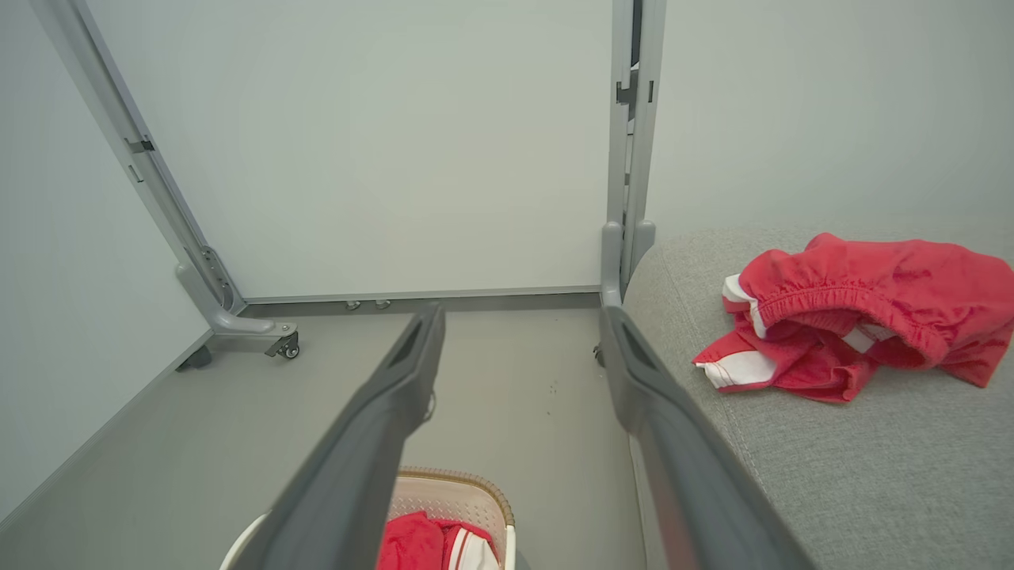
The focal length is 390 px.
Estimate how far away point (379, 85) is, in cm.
71.6
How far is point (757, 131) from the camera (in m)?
0.698
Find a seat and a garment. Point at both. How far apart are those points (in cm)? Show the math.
Seat: at (871, 467), depth ≈ 22.9 cm
Garment: at (855, 309), depth ≈ 24.4 cm
Difference in the image plane ≈ 9.7 cm
Depth difference = 24.4 - 22.9 = 1.5 cm
Straight-line distance = √(difference in the image plane² + depth difference²) = √(9.7² + 1.5²) = 9.8 cm
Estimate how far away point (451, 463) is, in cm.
64.9
